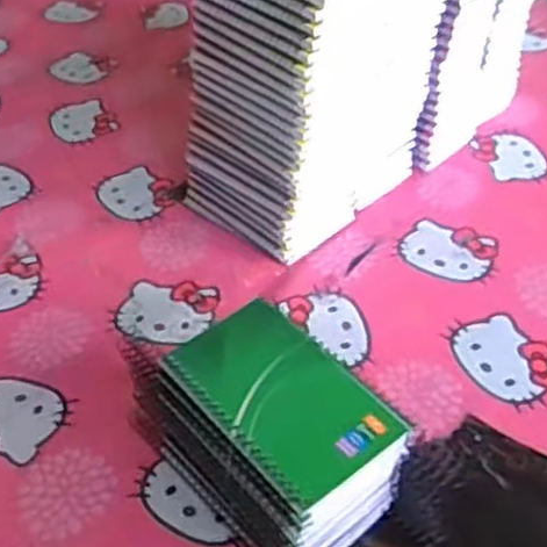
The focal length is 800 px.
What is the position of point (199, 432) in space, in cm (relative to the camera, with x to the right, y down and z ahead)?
(-4.6, 9.5, 49.3)

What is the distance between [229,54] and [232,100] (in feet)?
0.134

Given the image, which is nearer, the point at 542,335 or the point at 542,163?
the point at 542,335

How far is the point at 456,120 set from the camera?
82.7cm

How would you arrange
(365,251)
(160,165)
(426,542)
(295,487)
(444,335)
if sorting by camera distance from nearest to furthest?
(295,487) → (426,542) → (444,335) → (365,251) → (160,165)

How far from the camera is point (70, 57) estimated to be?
0.993 metres

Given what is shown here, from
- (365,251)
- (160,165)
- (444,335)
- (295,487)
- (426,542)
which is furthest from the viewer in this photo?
(160,165)

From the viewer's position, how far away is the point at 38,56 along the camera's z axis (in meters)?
1.001

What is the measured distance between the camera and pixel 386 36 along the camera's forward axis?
2.084 feet

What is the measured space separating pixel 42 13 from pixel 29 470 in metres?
0.759

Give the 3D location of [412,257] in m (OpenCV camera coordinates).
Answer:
(0.124, -0.016, 0.735)

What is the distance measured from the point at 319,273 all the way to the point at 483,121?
11.46 inches

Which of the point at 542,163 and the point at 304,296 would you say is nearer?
the point at 304,296

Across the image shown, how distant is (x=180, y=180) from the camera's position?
79.8 centimetres

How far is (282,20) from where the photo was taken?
0.564m

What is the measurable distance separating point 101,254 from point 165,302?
9.0cm

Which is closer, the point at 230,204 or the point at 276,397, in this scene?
the point at 276,397

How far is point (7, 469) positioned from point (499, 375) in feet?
1.217

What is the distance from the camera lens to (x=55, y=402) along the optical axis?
60.1 cm

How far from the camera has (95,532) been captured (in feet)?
1.744

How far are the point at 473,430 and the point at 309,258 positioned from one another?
20.9cm

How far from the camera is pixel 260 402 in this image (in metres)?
0.470

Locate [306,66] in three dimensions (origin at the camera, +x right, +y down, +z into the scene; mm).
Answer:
(23, -148, 568)
